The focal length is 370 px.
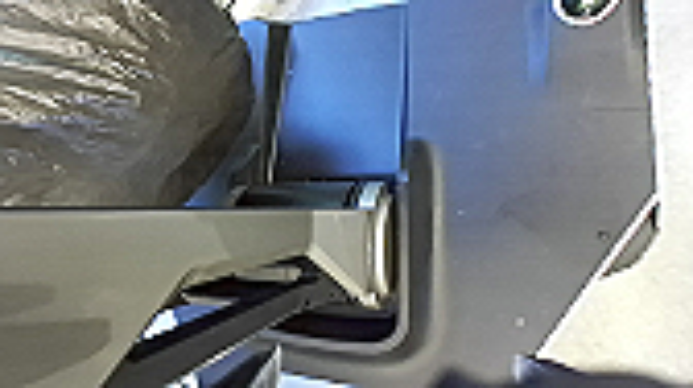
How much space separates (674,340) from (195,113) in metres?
0.70

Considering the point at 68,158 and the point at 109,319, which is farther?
the point at 68,158

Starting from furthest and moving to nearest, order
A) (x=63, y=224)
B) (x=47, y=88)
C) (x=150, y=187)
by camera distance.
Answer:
(x=150, y=187) > (x=47, y=88) > (x=63, y=224)

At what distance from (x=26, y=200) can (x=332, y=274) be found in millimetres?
207

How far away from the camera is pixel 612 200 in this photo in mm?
335

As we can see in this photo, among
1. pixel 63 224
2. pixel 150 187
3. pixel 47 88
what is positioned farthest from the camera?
pixel 150 187

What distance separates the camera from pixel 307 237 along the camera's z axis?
0.25 metres

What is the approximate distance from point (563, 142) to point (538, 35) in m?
0.12

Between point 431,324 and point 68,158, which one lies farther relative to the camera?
point 431,324

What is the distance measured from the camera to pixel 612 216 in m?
0.34

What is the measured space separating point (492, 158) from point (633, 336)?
43.1 cm

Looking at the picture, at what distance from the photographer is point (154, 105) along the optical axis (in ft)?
0.96

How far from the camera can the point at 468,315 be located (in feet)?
1.19

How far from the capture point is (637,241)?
0.35 meters

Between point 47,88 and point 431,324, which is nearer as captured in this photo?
point 47,88

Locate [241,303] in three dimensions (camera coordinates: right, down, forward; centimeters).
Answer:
(-6.1, 6.5, 22.1)

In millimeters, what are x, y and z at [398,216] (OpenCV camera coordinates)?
(52, 22, 365)

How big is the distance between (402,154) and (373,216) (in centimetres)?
10.1

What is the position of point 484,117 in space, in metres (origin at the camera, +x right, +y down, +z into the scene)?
(0.143, -0.079, 0.383)

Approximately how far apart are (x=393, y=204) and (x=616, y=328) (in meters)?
0.47

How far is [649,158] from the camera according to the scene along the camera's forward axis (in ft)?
1.10

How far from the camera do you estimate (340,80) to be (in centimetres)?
50.3

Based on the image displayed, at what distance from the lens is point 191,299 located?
304 mm
